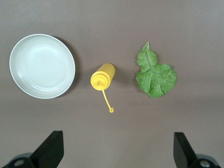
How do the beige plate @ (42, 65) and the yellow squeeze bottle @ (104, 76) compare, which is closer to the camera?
The nearer one is the yellow squeeze bottle.
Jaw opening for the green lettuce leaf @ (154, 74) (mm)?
Around 94 mm, I'd say.
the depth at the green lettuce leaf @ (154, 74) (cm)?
It's about 57.2 cm away.
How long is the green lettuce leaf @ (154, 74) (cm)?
It comes to about 14.3 cm.
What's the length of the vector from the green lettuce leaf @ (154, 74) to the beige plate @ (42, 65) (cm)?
It comes to 34.9 cm.
